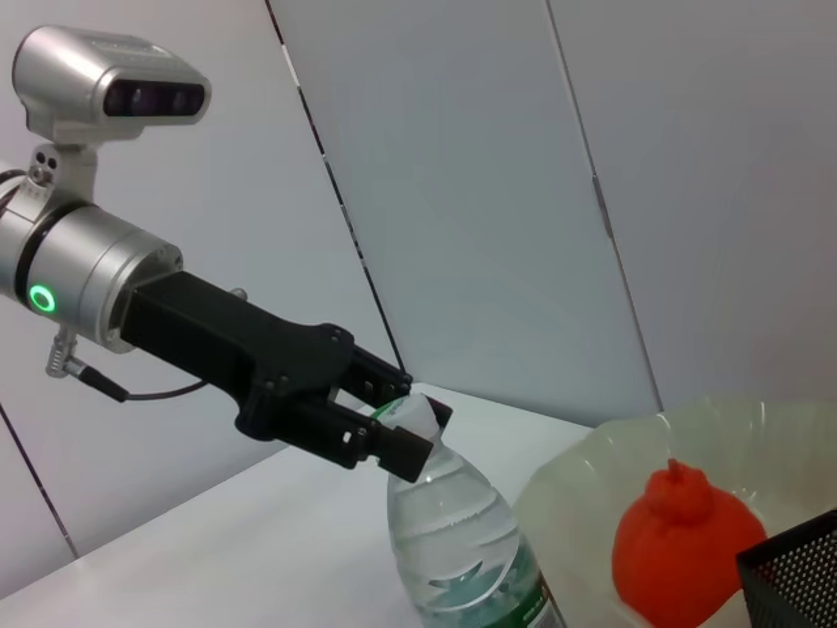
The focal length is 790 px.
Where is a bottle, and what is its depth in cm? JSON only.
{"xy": [468, 572], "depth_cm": 34.7}
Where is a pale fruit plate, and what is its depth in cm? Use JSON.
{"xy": [765, 452], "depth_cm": 50.6}
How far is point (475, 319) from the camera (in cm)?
79.4
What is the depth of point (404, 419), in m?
0.356
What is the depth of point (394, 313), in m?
0.936
